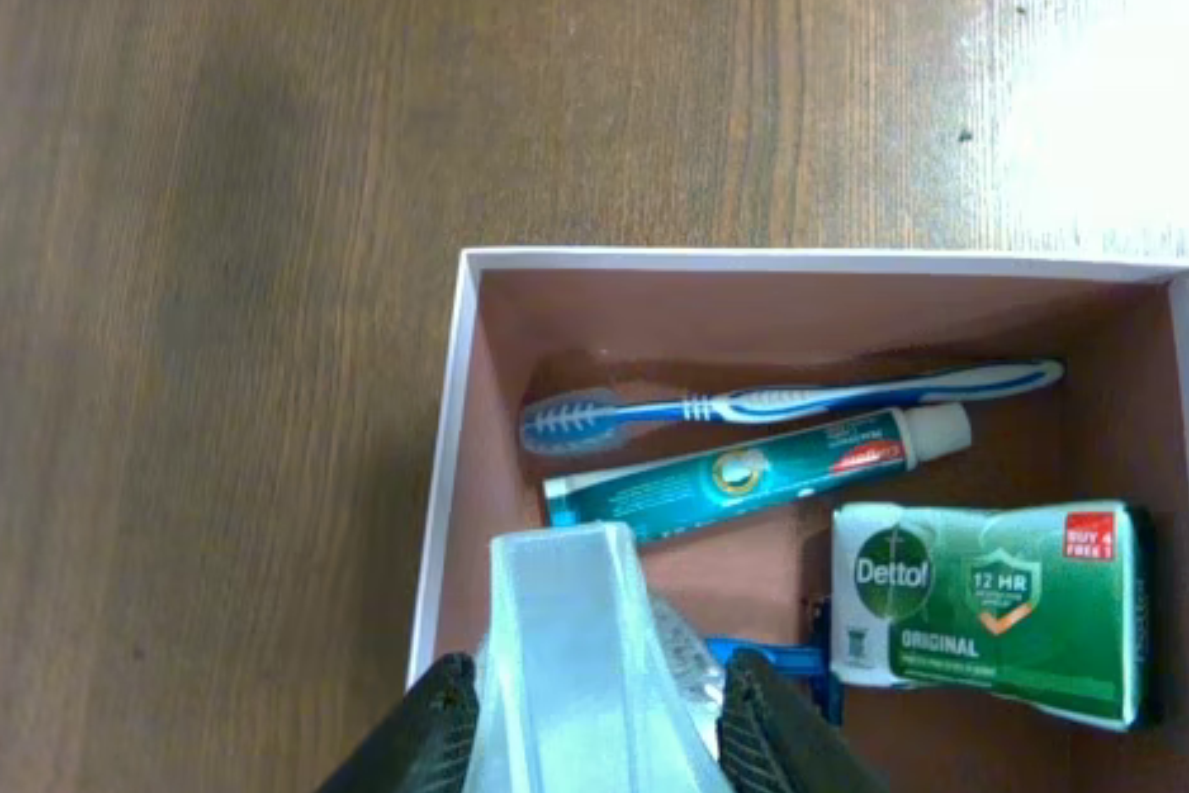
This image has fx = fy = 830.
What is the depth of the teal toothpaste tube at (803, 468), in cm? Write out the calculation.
Real size ~ 14.8 cm
Edge pixels: (552, 520), (969, 434)
Size in pixels = sqrt((969 - 552)**2 + (520 - 434)**2) = 426 px
Distance = focal length * real size / size in pixels = 830 * 14.8 / 426 = 28.8 cm
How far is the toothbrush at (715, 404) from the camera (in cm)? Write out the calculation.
Real size ~ 18.7 cm
Edge pixels: (519, 430), (1050, 360)
Size in pixels = sqrt((1050 - 519)**2 + (430 - 360)**2) = 536 px
Distance = focal length * real size / size in pixels = 830 * 18.7 / 536 = 29.0 cm
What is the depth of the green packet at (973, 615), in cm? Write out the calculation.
Real size ~ 8.8 cm
Edge pixels: (832, 615), (1144, 615)
Size in pixels = 1144 - 832 = 312 px
Distance = focal length * real size / size in pixels = 830 * 8.8 / 312 = 23.4 cm
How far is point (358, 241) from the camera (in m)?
0.351
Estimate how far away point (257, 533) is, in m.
0.331
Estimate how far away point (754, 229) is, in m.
0.321
